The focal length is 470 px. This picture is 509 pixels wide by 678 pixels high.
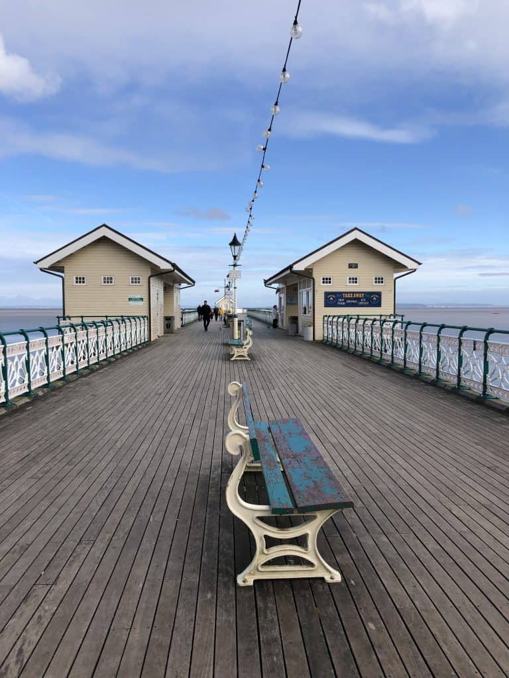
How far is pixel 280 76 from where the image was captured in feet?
24.9

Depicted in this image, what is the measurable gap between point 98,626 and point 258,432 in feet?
5.86

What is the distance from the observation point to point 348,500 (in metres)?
2.46

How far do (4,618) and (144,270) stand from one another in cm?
1792

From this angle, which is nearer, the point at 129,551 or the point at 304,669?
the point at 304,669

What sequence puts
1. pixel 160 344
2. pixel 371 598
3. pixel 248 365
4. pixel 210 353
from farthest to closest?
pixel 160 344 → pixel 210 353 → pixel 248 365 → pixel 371 598

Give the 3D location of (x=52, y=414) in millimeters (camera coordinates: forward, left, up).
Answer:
(6562, 2834, -1056)

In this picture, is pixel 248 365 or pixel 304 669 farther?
pixel 248 365

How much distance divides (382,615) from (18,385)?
258 inches

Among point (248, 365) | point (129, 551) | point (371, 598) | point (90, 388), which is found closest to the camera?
point (371, 598)

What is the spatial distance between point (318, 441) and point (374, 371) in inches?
232

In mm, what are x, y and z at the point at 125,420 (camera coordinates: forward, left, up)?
(6176, 1704, -1082)

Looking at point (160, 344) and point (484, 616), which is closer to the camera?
point (484, 616)

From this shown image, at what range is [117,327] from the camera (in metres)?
13.8

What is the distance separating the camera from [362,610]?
2348 mm

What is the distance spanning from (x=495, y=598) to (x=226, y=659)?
4.77 feet

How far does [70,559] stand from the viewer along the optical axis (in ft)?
9.23

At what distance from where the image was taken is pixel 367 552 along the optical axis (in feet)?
9.49

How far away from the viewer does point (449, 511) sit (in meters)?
3.47

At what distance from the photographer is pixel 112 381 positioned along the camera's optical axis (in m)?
9.37

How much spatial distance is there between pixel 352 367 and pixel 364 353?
2.28m

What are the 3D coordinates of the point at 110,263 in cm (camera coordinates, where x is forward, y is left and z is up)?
(1923, 593, 310)

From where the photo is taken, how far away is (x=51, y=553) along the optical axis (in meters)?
2.88
